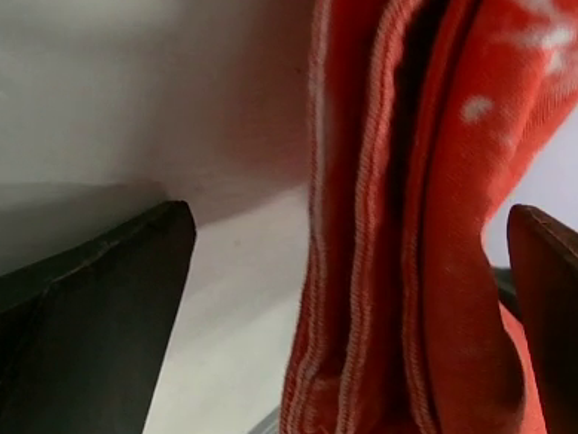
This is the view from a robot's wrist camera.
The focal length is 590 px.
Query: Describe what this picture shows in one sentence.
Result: A folded red cloth with pale markings and stitched edges is seen close up between two dark gripper fingers, with a plain whitish surface behind it.
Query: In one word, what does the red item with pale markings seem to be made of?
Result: Fabric
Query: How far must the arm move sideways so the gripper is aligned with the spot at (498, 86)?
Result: right 0.029 m
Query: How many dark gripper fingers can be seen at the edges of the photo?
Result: There are two gripper fingers.
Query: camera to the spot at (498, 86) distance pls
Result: approximately 0.106 m
